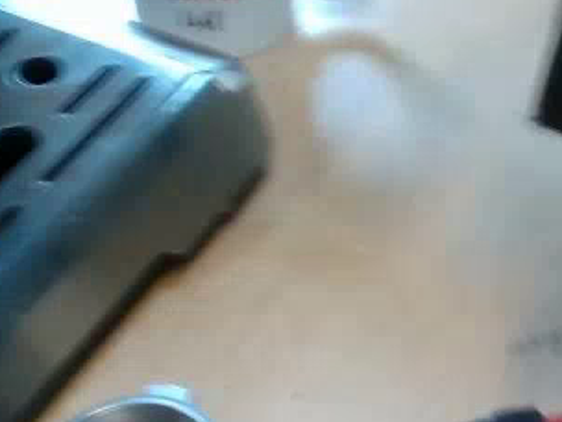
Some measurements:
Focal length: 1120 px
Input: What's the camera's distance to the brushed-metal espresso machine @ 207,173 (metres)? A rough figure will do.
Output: 0.43 m
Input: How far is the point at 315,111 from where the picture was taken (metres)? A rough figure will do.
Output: 0.51 m
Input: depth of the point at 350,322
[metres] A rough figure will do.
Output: 0.42 m
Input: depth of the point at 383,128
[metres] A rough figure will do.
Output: 0.50 m
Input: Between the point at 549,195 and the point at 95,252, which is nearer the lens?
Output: the point at 95,252
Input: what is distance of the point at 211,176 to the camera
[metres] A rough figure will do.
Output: 0.43 m
